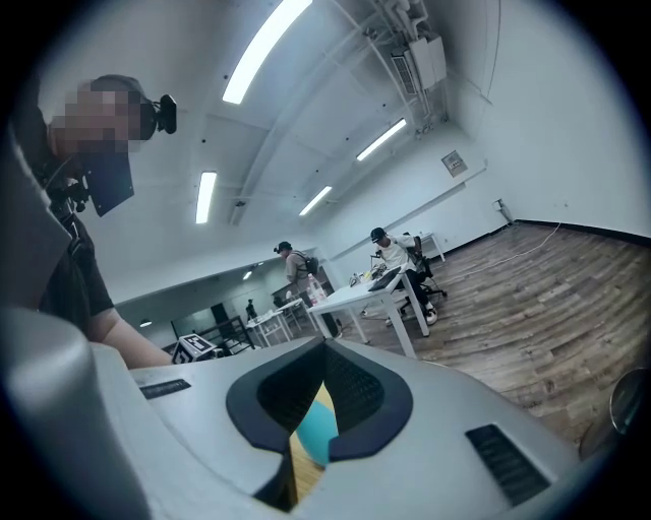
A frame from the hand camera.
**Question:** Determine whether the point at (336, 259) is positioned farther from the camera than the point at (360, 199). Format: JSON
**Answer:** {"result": true}

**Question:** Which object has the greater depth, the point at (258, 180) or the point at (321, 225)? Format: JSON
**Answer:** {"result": "point at (321, 225)"}

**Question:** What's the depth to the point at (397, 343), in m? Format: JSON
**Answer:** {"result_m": 1.54}

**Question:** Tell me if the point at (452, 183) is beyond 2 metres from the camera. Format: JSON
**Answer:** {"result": true}

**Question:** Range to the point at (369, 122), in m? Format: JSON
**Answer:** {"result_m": 2.78}

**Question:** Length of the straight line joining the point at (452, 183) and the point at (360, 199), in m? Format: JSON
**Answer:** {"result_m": 2.84}

